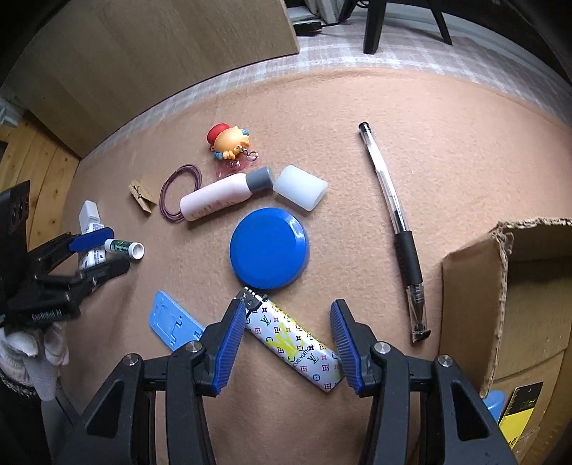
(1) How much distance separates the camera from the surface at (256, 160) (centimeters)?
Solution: Depth: 15.9 centimeters.
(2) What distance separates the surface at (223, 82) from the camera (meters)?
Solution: 0.205 meters from the camera.
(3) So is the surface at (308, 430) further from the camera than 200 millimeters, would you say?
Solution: no
